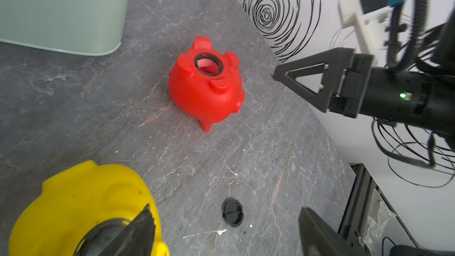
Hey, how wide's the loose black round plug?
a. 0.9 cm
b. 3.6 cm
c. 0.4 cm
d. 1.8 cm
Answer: b. 3.6 cm
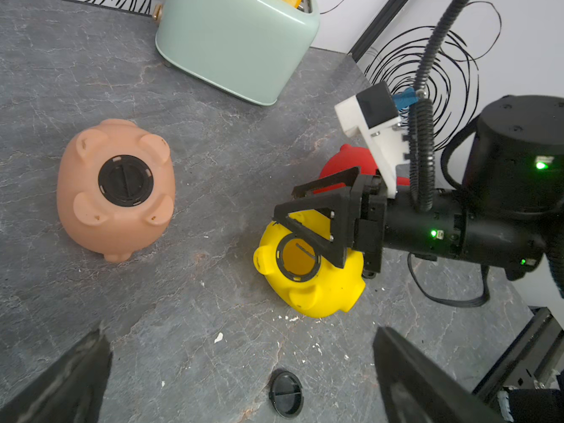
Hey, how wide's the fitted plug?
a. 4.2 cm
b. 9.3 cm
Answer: a. 4.2 cm
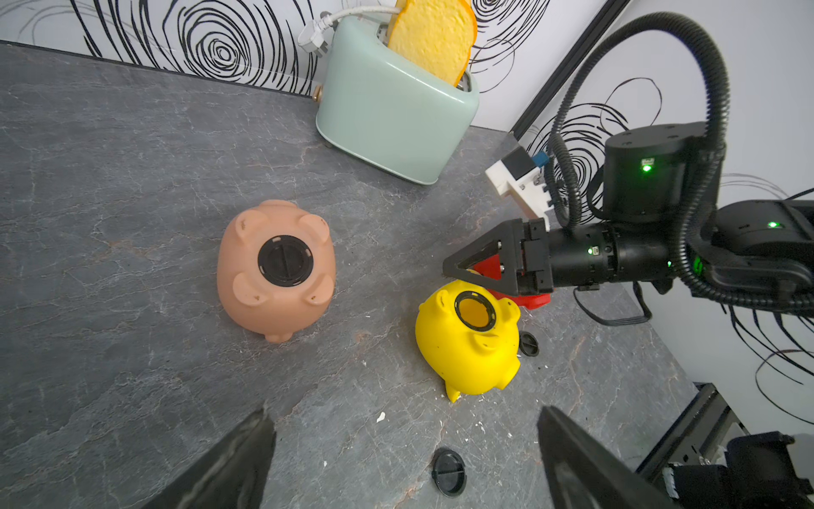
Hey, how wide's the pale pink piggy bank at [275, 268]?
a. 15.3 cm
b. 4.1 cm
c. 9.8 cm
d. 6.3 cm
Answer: c. 9.8 cm
